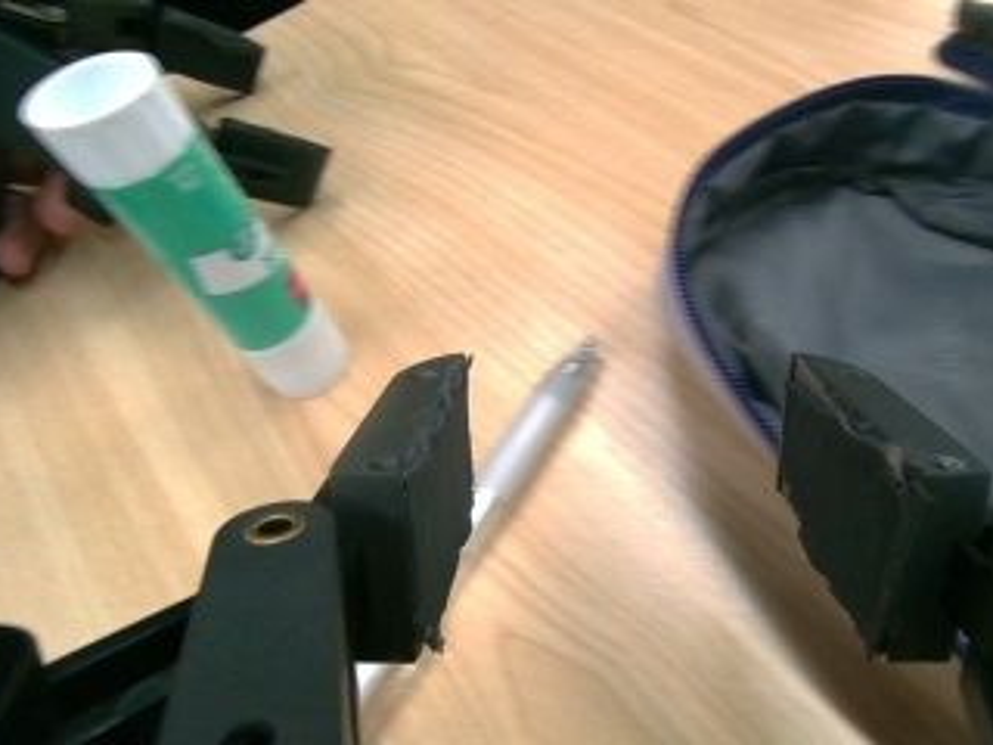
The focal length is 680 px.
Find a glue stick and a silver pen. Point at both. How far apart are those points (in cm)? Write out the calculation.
Glue stick: pixel (187, 218), depth ~ 14.5 cm
Silver pen: pixel (529, 445), depth ~ 17.3 cm
Difference in the image plane ~ 8.9 cm
Depth difference = 17.3 - 14.5 = 2.8 cm
Distance = sqrt(difference in the image plane**2 + depth difference**2) = sqrt(8.9**2 + 2.8**2) = 9.3 cm
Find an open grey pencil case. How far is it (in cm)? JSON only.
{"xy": [969, 293], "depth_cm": 17.8}
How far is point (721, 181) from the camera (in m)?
0.168
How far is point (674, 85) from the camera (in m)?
0.262
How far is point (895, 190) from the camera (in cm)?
19.8
